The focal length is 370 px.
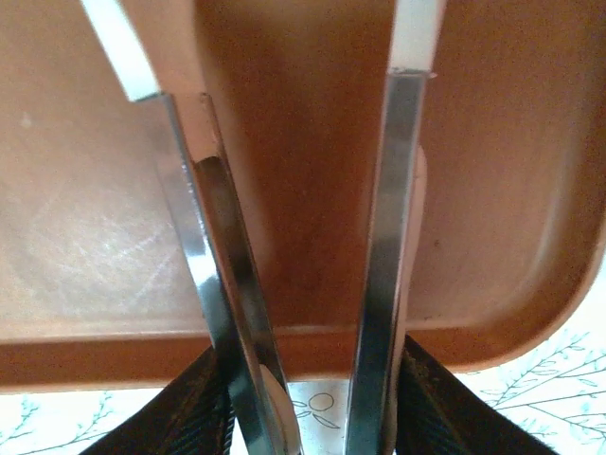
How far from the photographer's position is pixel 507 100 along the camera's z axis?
3.67 inches

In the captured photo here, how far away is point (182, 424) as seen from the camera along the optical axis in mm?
58

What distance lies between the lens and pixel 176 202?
7.0 centimetres

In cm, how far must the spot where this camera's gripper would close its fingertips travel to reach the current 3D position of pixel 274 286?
2.2

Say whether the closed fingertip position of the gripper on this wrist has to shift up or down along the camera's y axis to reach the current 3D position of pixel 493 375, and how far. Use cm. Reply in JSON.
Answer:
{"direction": "down", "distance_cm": 1.8}

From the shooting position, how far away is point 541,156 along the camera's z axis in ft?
0.324

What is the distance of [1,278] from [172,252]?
1.81 inches

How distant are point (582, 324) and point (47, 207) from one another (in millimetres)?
166

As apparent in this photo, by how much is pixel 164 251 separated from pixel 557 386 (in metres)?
0.142

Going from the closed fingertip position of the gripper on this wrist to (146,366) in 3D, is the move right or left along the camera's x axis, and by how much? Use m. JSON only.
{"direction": "left", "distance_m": 0.047}

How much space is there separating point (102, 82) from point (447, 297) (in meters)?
0.108

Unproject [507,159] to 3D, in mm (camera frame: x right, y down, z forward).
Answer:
(55, -19, 98)

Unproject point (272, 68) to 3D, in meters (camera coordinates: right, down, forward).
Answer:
(-0.008, -0.038, 0.086)

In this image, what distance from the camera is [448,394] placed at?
63 mm

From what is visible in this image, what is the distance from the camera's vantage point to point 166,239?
9.8cm

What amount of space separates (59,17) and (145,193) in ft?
0.135

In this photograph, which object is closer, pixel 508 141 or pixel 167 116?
pixel 167 116

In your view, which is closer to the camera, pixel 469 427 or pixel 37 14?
pixel 469 427

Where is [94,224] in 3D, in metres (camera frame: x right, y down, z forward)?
(-0.054, -0.002, 0.094)

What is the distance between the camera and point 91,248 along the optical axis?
0.317ft

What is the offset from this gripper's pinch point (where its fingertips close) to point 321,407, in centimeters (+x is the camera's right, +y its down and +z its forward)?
(0.4, 2.8, 2.9)

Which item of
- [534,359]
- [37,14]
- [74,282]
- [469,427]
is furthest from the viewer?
[534,359]

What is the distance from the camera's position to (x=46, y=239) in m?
0.095

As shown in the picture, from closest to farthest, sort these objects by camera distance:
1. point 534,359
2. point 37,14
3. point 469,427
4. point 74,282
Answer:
point 469,427 < point 37,14 < point 74,282 < point 534,359

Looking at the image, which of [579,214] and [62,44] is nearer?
[62,44]

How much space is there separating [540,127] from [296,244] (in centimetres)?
7.1

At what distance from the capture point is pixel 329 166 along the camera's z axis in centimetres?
9.5
